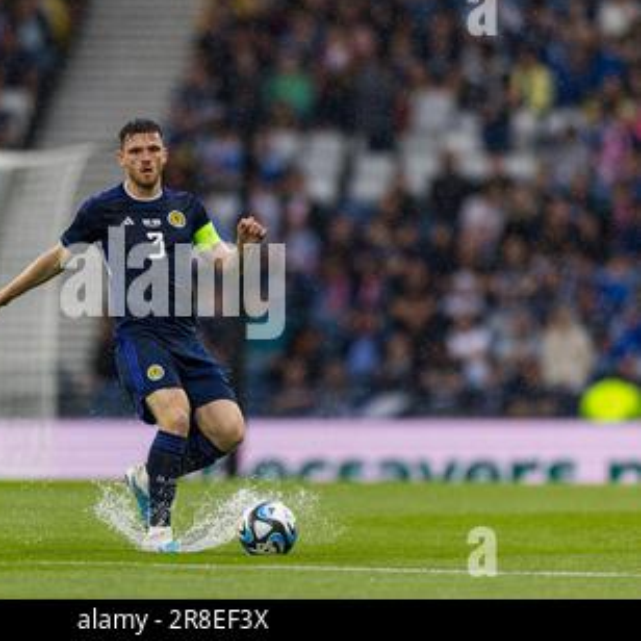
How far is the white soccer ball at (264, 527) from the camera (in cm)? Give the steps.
Endpoints: (238, 529), (297, 529)
Physical span ~ 29.9 cm
Span in the image = 297 - 238 = 59 px
Focal length ~ 2650 px
Distance = focal length * physical span / span in the image = 2650 * 29.9 / 59 = 1343.0 cm
